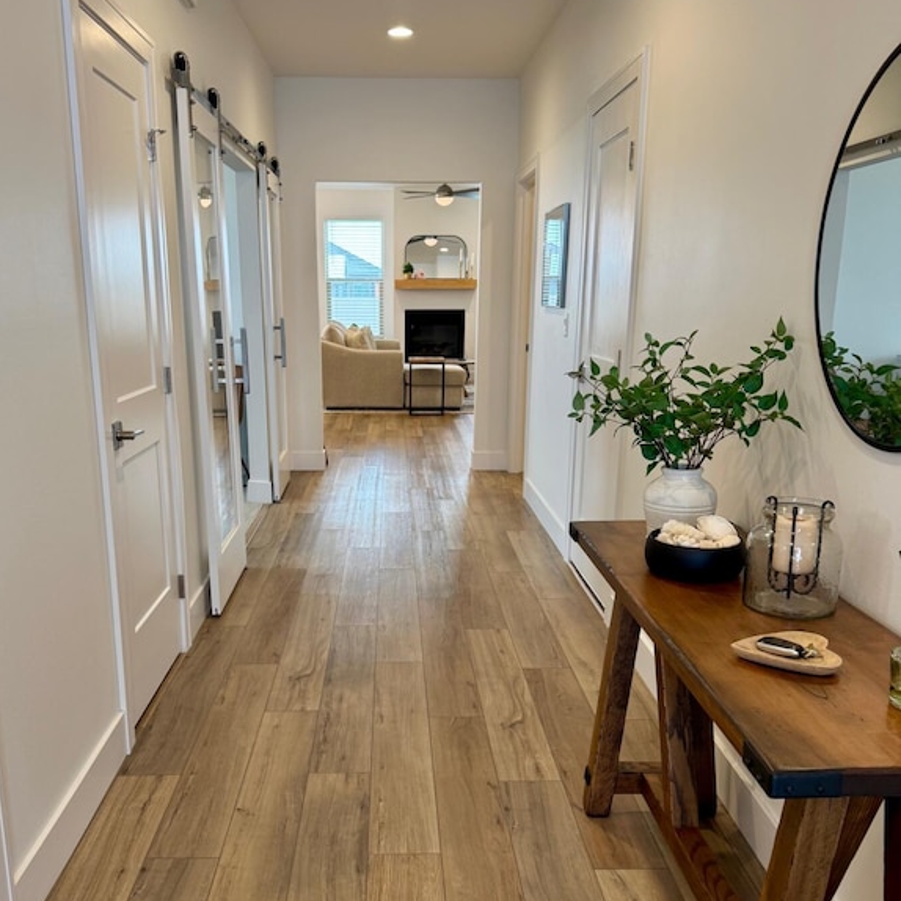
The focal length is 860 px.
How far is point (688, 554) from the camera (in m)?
1.793
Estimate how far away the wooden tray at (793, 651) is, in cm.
135.5
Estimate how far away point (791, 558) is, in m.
1.575
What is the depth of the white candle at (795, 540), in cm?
156.9
